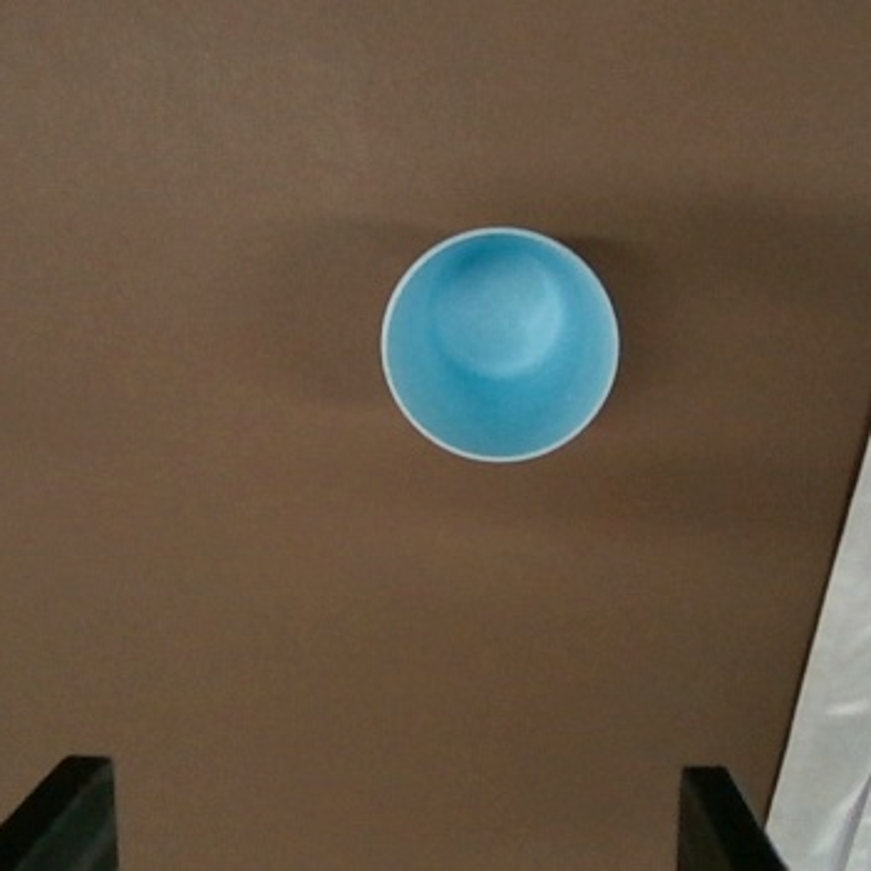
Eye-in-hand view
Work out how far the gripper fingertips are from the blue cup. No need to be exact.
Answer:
0.25m
